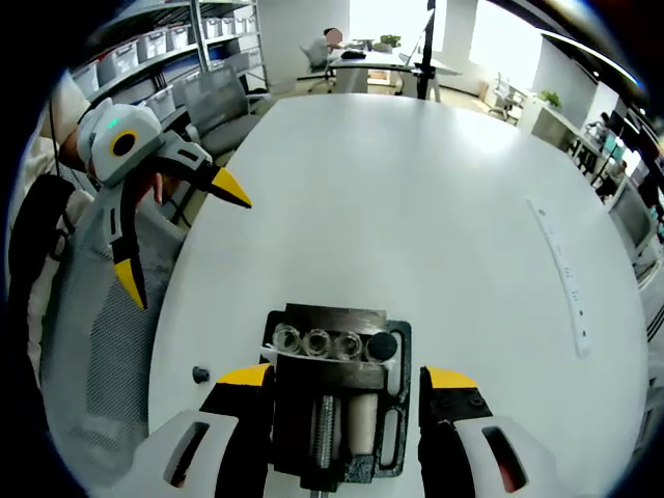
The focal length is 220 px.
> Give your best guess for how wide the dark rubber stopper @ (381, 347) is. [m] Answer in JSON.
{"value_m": 0.019}
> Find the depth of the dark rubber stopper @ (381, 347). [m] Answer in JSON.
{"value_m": 0.132}
